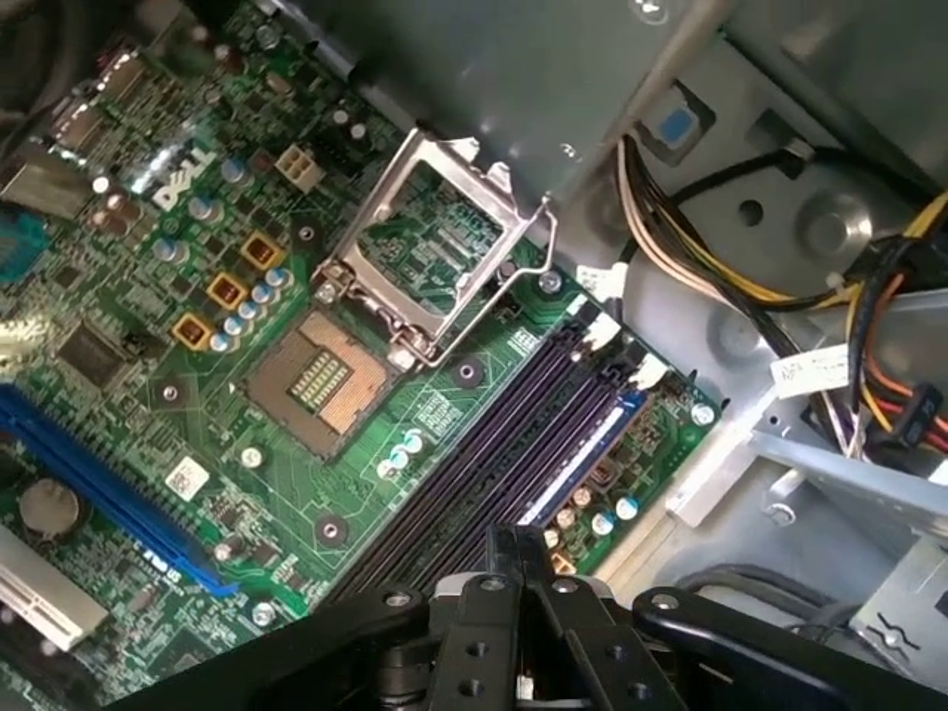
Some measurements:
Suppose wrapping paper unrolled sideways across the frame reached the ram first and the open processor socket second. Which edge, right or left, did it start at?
right

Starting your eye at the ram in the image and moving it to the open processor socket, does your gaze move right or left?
left

